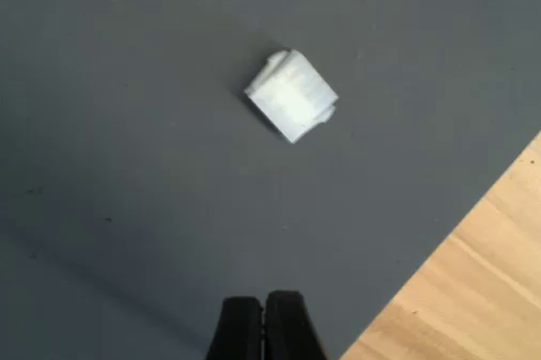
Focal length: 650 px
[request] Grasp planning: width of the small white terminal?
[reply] 0.030 metres
